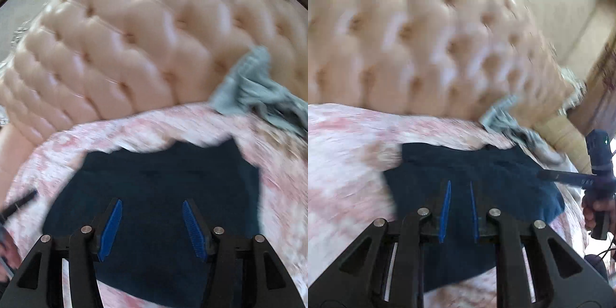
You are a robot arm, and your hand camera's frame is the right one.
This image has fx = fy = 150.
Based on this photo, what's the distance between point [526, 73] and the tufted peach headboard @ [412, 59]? Around 18.9 in, point to point.
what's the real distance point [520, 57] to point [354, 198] approx 25.8 in
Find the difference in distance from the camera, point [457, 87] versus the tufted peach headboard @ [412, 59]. Around 5.2 in deeper.
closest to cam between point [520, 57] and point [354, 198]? Point [354, 198] sits closer.
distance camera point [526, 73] 20.7 in from the camera.
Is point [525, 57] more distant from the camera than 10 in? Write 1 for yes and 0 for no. 1
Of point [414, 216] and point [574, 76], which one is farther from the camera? Point [574, 76] is deeper.
